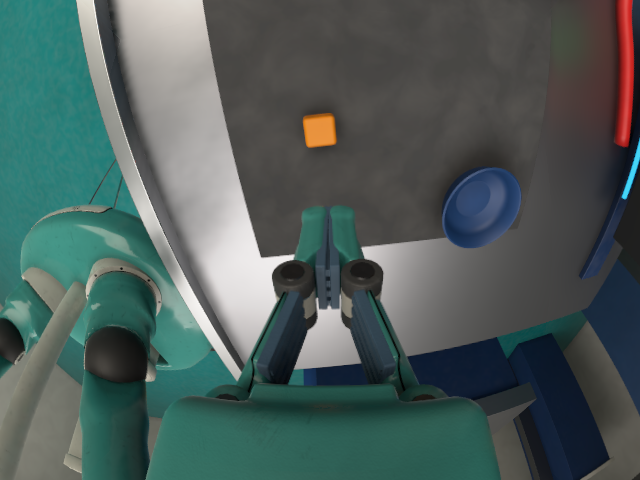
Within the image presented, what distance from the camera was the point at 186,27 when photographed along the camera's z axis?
21.1 centimetres

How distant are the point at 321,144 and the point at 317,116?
28mm

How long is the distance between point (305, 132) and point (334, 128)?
0.028 m

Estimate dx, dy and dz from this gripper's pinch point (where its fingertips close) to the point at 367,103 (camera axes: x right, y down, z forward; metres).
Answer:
(0.042, -0.135, 0.129)

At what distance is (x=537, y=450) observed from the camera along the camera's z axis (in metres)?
1.743

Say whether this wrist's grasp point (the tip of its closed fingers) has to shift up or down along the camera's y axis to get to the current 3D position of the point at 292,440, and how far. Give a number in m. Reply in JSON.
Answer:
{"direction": "down", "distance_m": 0.035}

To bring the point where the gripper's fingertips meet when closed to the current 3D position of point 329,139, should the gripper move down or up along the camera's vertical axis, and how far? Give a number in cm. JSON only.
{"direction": "up", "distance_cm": 9.7}

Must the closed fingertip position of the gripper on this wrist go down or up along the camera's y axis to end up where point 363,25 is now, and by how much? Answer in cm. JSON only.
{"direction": "up", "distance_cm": 19.7}

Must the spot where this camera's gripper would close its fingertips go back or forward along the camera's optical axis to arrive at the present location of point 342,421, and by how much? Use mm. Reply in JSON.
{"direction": "back", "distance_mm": 88}

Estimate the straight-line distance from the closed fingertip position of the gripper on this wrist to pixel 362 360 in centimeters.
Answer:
5.9

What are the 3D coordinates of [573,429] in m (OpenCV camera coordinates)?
(2.298, 1.718, 1.566)

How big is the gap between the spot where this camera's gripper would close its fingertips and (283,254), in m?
0.243

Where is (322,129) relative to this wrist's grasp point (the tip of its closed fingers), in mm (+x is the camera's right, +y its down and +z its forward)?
(-2, -105, 126)

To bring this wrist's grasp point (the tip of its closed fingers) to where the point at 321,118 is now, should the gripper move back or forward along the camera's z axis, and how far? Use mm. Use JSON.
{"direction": "forward", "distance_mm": 121}

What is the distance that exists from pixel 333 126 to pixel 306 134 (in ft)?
0.087

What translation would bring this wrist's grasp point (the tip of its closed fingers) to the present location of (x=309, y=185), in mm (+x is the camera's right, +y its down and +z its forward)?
(-16, -61, 181)

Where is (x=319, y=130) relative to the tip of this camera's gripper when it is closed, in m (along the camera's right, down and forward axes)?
(-0.005, -0.104, 0.127)

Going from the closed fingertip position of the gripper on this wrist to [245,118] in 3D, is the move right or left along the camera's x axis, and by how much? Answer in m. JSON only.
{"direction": "left", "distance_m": 0.078}

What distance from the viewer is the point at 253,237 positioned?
36.3 cm

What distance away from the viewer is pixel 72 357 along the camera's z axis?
2.402 m
